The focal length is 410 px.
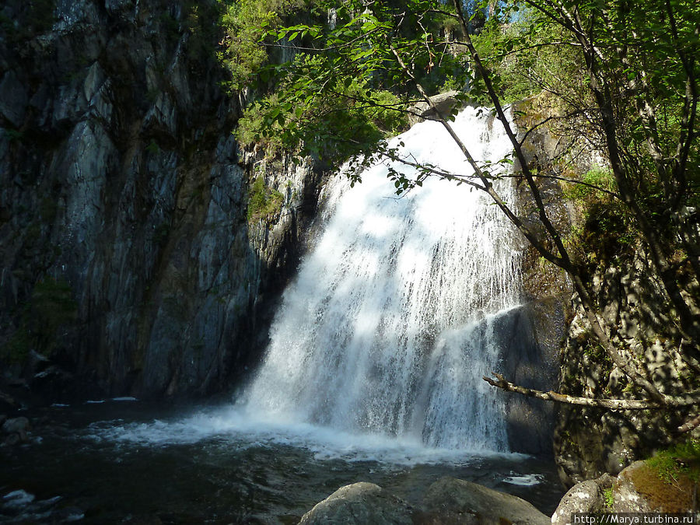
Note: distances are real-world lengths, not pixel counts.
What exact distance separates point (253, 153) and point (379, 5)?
13271 millimetres

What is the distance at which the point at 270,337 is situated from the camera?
43.7 feet

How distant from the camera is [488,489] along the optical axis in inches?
197

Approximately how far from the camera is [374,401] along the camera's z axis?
984 cm

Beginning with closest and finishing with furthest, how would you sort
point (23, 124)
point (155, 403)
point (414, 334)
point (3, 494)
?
point (3, 494) → point (414, 334) → point (155, 403) → point (23, 124)

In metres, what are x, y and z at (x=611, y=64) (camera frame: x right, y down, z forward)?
(2.13, -1.61, 3.30)

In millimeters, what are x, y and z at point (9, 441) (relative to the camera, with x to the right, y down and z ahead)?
(-7801, 4101, 9312)

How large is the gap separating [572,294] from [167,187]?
14881mm

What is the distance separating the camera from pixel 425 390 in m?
9.20

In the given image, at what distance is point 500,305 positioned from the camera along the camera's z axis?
365 inches

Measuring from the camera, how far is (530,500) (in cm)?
609

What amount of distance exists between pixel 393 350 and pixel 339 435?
7.86 feet

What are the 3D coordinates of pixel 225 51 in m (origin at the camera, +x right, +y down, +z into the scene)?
(-5.14, -8.68, 16.72)

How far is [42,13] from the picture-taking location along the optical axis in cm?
1582

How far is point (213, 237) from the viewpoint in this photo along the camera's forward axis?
15.1 m

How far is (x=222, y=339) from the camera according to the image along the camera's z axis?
1392 centimetres

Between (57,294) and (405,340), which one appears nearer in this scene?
(405,340)

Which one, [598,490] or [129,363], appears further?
[129,363]

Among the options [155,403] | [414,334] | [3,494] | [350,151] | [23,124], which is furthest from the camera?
[23,124]

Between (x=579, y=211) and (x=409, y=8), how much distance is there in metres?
7.10

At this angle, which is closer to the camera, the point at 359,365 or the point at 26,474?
the point at 26,474

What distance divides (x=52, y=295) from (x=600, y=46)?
55.0 feet

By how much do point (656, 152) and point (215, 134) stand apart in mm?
16345
